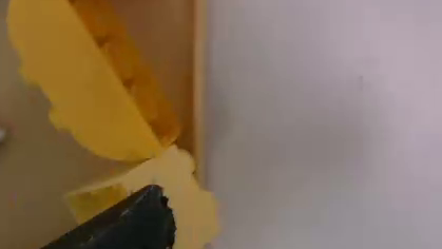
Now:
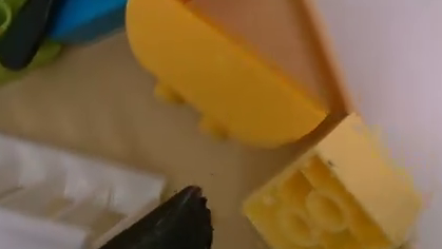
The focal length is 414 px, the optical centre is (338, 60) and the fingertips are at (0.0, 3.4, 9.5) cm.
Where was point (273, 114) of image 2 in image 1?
[116, 133]
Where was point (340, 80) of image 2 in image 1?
[195, 116]
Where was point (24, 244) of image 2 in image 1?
out of view
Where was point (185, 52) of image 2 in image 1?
[56, 51]
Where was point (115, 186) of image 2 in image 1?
out of view
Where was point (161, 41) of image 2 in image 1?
[38, 33]
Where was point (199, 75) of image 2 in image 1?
[62, 76]
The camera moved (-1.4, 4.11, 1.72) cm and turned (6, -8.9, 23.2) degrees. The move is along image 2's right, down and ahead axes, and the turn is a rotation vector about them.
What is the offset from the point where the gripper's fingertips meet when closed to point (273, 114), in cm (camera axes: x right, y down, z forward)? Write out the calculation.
Same point in image 1: (116, 133)
Lens distortion: small
Without the rotation = (116, 133) rotated by (-6, 8.9, -23.2) degrees = (238, 239)
Shift in y = 239 - 114 = 125 px
Pixels from centre = 239 - 60 = 179 px
Depth = (focal length * move down - pixels from centre * move ahead) / shift = (414 * 4.11 - 179 * 1.72) / 125 = (1701.54 - 307.88) / 125 = 1393.66 / 125 = 11.1 cm
Right of the camera = (x - centre x) * depth / focal length = (273 - 338) * 11.1 / 414 = -1.7 cm
Down from the camera = (y - centre y) * depth / focal length = (114 - 60) * 11.1 / 414 = 1.4 cm
From the fingertips = (right, down, depth) - fingertips = (-1.7, 1.4, 11.1) - (0.0, 3.4, 9.5) = (-1.7, -2.0, 1.6) cm
Would the fingertips close on that exact spot? no
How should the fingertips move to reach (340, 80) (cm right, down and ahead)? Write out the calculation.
Same point in image 1: (195, 116)
Lens distortion: small
Without the rotation = (195, 116) rotated by (-6, 8.9, -23.2) degrees = (301, 196)
Shift in y = 196 - 80 = 116 px
Pixels from centre = 196 - 60 = 136 px
Depth = (focal length * move down - pixels from centre * move ahead) / shift = (414 * 4.11 - 136 * 1.72) / 116 = (1701.54 - 233.92) / 116 = 1467.62 / 116 = 12.7 cm
Right of the camera = (x - centre x) * depth / focal length = (340 - 338) * 12.7 / 414 = 0.1 cm
Down from the camera = (y - centre y) * depth / focal length = (80 - 60) * 12.7 / 414 = 0.6 cm
From the fingertips = (right, down, depth) - fingertips = (0.1, 0.6, 12.7) - (0.0, 3.4, 9.5) = (0.1, -2.8, 3.2) cm
Would the fingertips close on that exact spot? no
